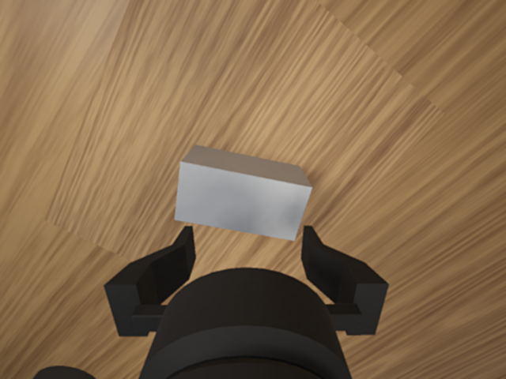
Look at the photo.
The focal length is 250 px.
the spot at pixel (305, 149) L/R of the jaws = right
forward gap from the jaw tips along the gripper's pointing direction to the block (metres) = 0.03
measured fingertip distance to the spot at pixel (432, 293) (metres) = 0.26
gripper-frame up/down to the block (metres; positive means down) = -0.02
